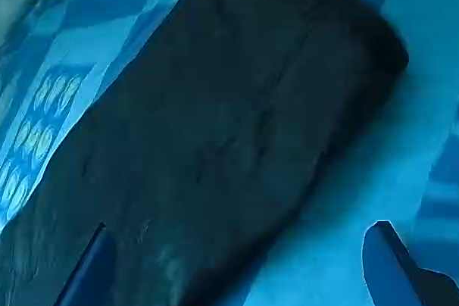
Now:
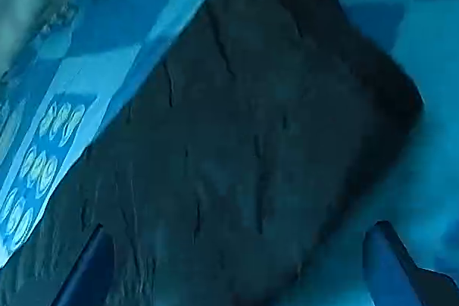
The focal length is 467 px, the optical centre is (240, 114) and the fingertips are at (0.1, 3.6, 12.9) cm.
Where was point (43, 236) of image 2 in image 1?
[41, 203]
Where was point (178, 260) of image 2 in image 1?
[179, 206]
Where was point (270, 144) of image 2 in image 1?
[268, 92]
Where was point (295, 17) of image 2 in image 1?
out of view
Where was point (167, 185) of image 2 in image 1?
[167, 140]
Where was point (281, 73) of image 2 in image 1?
[277, 30]
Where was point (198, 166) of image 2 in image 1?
[198, 119]
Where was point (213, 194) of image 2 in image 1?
[213, 144]
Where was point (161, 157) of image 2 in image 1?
[161, 113]
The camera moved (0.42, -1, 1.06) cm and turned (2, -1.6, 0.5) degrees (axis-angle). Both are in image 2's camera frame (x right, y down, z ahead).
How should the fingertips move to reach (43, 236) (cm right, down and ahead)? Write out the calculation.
Same point in image 1: (41, 203)
Lens distortion: too large to triangulate
Estimated depth ≈ 24.7 cm
Right of the camera ≈ -11.4 cm
Down from the camera ≈ 7.1 cm
From the fingertips = (right, down, depth) − fingertips = (-11.4, 7.1, 24.7) − (0.1, 3.6, 12.9) = (-11.5, 3.5, 11.8) cm
Between the fingers? no
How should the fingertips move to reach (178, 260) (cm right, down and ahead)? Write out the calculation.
Same point in image 1: (179, 206)
Lens distortion: too large to triangulate
Estimated depth ≈ 14.4 cm
Right of the camera ≈ -2.0 cm
Down from the camera ≈ 4.7 cm
From the fingertips = (right, down, depth) − fingertips = (-2.0, 4.7, 14.4) − (0.1, 3.6, 12.9) = (-2.1, 1.1, 1.5) cm
Between the fingers? maybe
